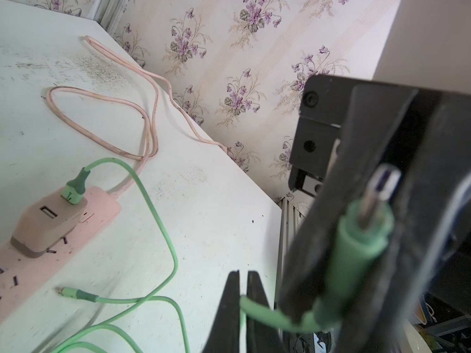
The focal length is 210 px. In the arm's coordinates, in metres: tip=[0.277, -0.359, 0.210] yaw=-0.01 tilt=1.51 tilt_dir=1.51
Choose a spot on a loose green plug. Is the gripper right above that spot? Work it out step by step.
Loose green plug: at (76, 292)
Spot straight below the gripper: below the image
Error right in the image ≈ -0.049 m
Error up in the image ≈ 0.060 m
Image right, in the arm's axes = (cos(yaw), sin(yaw)) = (cos(-0.01), sin(-0.01)) = (1.000, -0.010)
Image up, in the arm's axes = (-sin(yaw), cos(yaw)) = (0.010, 1.000)
Move = error right × image right + error up × image up = -0.049 × (1.000, -0.010) + 0.060 × (0.010, 1.000) = (-0.048, 0.060) m
New position = tip + move = (0.277, -0.359) + (-0.048, 0.060) = (0.229, -0.299) m
Length of the move = √((-0.048)² + 0.060²) = 0.077 m
Lined up (within 0.02 m)? 0.077 ≥ 0.02, so no
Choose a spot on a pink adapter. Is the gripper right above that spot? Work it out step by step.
Pink adapter: at (49, 219)
Spot straight below the gripper: below the image
Error right in the image ≈ -0.098 m
Error up in the image ≈ 0.067 m
Image right, in the arm's axes = (cos(yaw), sin(yaw)) = (cos(-0.01), sin(-0.01)) = (1.000, -0.010)
Image up, in the arm's axes = (-sin(yaw), cos(yaw)) = (0.010, 1.000)
Move = error right × image right + error up × image up = -0.098 × (1.000, -0.010) + 0.067 × (0.010, 1.000) = (-0.097, 0.068) m
New position = tip + move = (0.277, -0.359) + (-0.097, 0.068) = (0.180, -0.291) m
Length of the move = √((-0.097)² + 0.068²) = 0.118 m
Lined up (within 0.02 m)? 0.118 ≥ 0.02, so no
